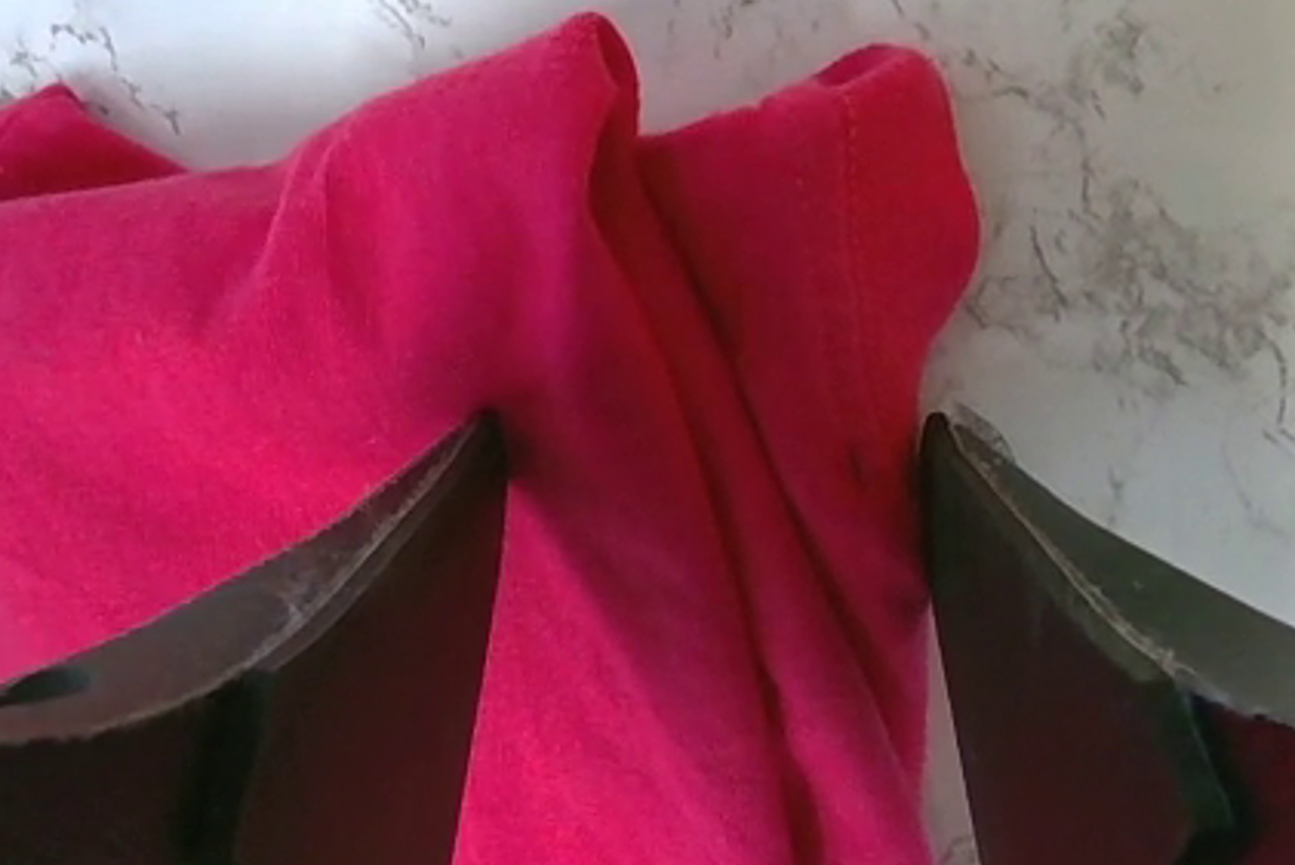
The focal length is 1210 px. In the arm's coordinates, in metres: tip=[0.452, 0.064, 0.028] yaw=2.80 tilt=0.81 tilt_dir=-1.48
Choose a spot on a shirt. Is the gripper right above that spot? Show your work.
Shirt: at (213, 380)
Spot straight below the gripper: (711, 454)
Error right in the picture ≈ -0.062 m
Error up in the picture ≈ 0.009 m
Picture right, in the arm's axes = (cos(yaw), sin(yaw)) = (cos(2.80), sin(2.80)) = (-0.942, 0.335)
Picture up, in the arm's axes = (-sin(yaw), cos(yaw)) = (-0.335, -0.942)
Move = error right * picture right + error up * picture up = -0.062 * (-0.942, 0.335) + 0.009 * (-0.335, -0.942) = (0.055, -0.029) m
Goal = tip + move = (0.452, 0.064) + (0.055, -0.029) = (0.507, 0.035) m
Distance to move = sqrt(0.055^2 + (-0.029)^2) = 0.062 m
Lined up (within 0.02 m)? 0.062 >= 0.02, so no
